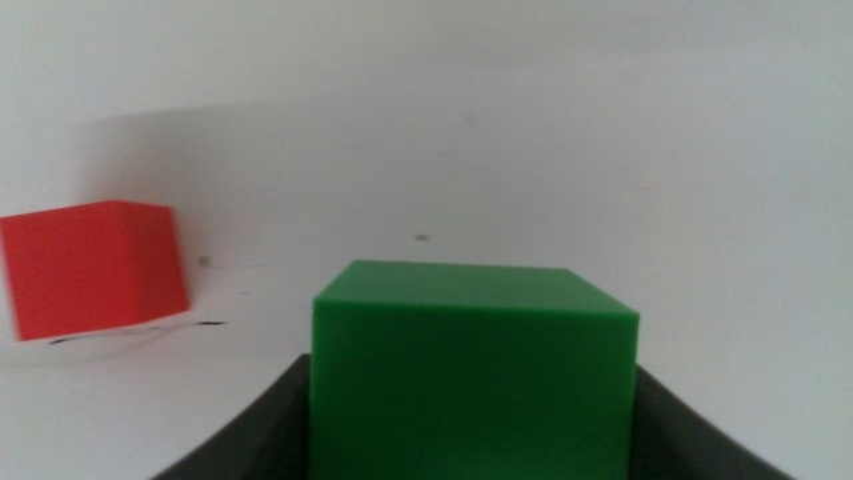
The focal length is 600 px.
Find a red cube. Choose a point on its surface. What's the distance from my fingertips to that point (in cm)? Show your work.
Where the fingertips would meet: pixel (454, 405), depth ≈ 11.9 cm
Red cube: pixel (93, 258), depth ≈ 23.4 cm
Ahead = object depth - fingertip depth = 23.4 - 11.9 = 11.5 cm
Right of the fingertips ≈ -13.3 cm
Down from the fingertips ≈ -2.6 cm
Total distance = √(ahead² + right² + down²) = √(11.5² + (-13.3)² + (-2.6)²) = 17.8 cm
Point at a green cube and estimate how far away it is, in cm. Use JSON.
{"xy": [475, 358], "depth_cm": 9.2}
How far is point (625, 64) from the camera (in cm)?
27.6
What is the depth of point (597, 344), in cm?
9.3
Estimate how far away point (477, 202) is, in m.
0.276
